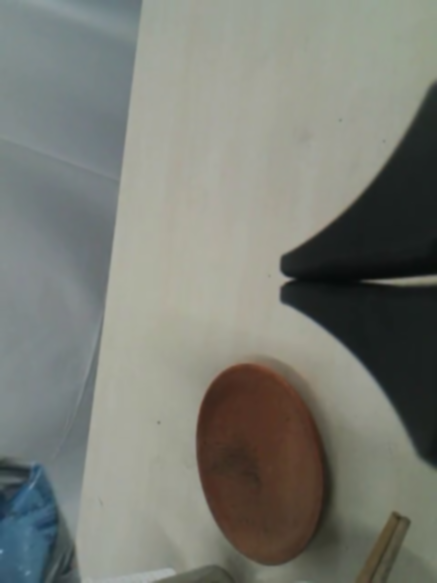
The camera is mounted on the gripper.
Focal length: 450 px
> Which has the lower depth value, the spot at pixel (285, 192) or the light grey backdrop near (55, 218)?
Looks like the spot at pixel (285, 192).
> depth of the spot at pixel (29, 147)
32 inches from the camera.
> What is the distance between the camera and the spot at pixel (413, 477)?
11 inches, roughly.
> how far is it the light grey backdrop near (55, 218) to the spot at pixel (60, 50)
Around 12 inches.
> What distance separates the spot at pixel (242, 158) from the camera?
Looks like 17 inches.
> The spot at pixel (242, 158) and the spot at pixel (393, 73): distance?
It comes to 6 inches.
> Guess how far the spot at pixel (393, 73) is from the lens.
Its depth is about 12 inches.
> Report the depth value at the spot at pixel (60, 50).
I'd estimate 32 inches.
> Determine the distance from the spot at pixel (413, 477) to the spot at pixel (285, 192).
Best guess: 9 inches.
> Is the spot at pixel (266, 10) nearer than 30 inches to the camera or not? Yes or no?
Yes
